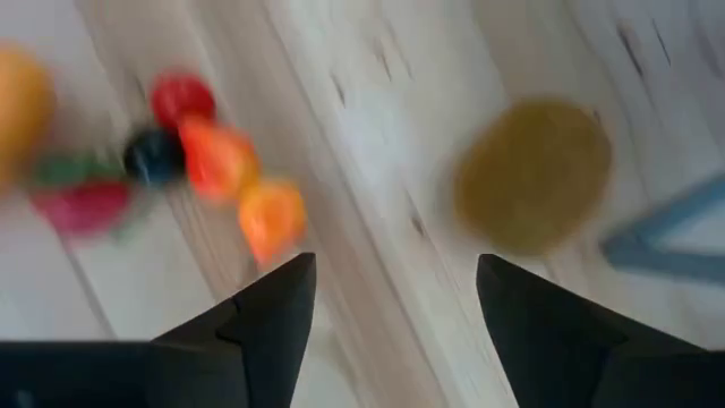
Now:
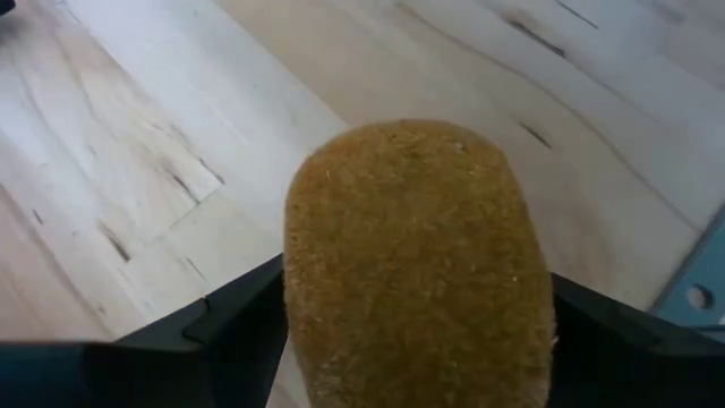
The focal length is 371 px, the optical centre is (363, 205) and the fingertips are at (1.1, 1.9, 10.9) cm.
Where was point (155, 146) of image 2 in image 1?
[372, 29]
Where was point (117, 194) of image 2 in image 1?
[342, 53]
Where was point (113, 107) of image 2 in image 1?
out of view
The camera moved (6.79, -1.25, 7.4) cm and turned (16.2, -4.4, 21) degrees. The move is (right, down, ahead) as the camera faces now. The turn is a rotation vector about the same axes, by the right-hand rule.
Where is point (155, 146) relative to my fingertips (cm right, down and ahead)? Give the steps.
Match in image 1: (372, 29)
Lens distortion: small
With the camera's turn undone = (372, 29) rotated by (-16.2, 4.4, -21) degrees = (358, 146)
Disparity in x = 358 - 155 = 203 px
Pixels from centre = 358 - 363 = -5 px
Depth = (focal length * move right - pixels from centre * move ahead) / disparity = (371 * 6.79 - (-5) * 7.4) / 203 = (2519.09 - (-37)) / 203 = 2556.09 / 203 = 12.6 cm
Right of the camera = (x - centre x) * depth / focal length = (155 - 363) * 12.6 / 371 = -7.1 cm
Down from the camera = (y - centre y) * depth / focal length = (146 - 205) * 12.6 / 371 = -2.0 cm
Offset = (right, down, depth) - fingertips = (-7.1, -2.0, 12.6) - (1.1, 1.9, 10.9) = (-8.2, -3.9, 1.7) cm
Between the fingers? no
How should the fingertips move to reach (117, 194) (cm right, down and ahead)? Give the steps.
Match in image 1: (342, 53)
Lens distortion: small
With the camera's turn undone = (342, 53) rotated by (-16.2, 4.4, -21) degrees = (340, 175)
Disparity in x = 340 - 117 = 223 px
Pixels from centre = 340 - 363 = -23 px
Depth = (focal length * move right - pixels from centre * move ahead) / disparity = (371 * 6.79 - (-23) * 7.4) / 223 = (2519.09 - (-170.2)) / 223 = 2689.29 / 223 = 12.1 cm
Right of the camera = (x - centre x) * depth / focal length = (117 - 363) * 12.1 / 371 = -8.0 cm
Down from the camera = (y - centre y) * depth / focal length = (194 - 205) * 12.1 / 371 = -0.4 cm
Offset = (right, down, depth) - fingertips = (-8.0, -0.4, 12.1) - (1.1, 1.9, 10.9) = (-9.1, -2.3, 1.2) cm
Between the fingers? no
